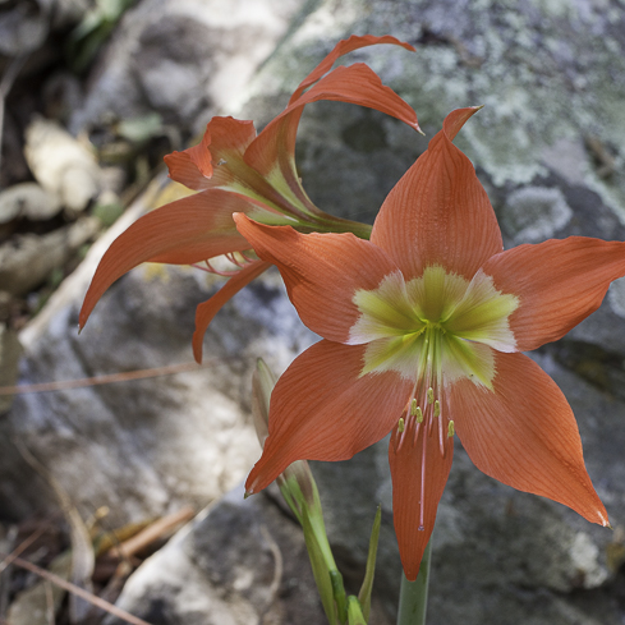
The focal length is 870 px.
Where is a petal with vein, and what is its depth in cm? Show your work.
Location: (286, 122)
Opposite edges: (254, 168), (380, 81)
Span in pixels = sqrt((380 - 254)**2 + (168 - 81)**2) = 153 px
Actual span ~ 4.3 cm
Distance = focal length * actual span / span in pixels = 870 * 4.3 / 153 = 24.5 cm
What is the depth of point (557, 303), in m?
0.224
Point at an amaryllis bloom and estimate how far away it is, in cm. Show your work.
Location: (435, 343)
Opposite edges: (416, 573), (442, 124)
Span in pixels = sqrt((442 - 416)**2 + (573 - 124)**2) = 450 px
Actual span ~ 12.0 cm
Distance = focal length * actual span / span in pixels = 870 * 12.0 / 450 = 23.2 cm
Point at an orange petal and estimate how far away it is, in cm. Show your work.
Location: (525, 435)
Opposite edges: (464, 380), (605, 525)
Span in pixels = sqrt((605 - 464)**2 + (525 - 380)**2) = 202 px
Actual span ~ 5.4 cm
Distance = focal length * actual span / span in pixels = 870 * 5.4 / 202 = 23.3 cm
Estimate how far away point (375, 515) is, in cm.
36.9
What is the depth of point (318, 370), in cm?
23.0
